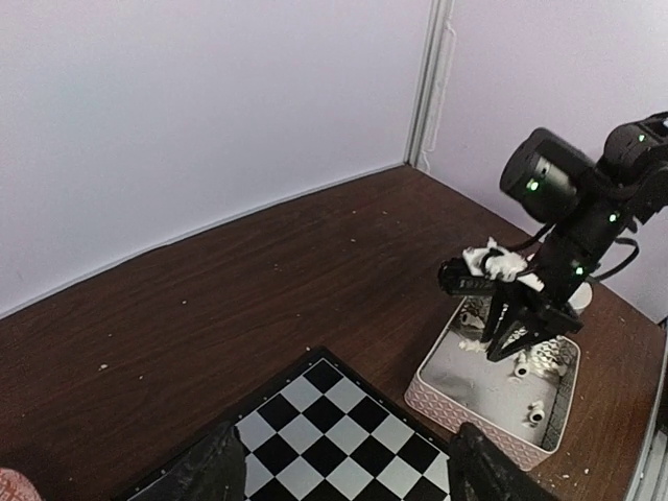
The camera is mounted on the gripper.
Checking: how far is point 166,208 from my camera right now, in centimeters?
51.3
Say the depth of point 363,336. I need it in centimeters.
42.2
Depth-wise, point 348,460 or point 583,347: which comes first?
point 348,460
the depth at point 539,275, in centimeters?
29.0
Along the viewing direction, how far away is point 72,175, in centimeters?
37.7
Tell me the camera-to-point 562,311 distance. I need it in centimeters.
28.2
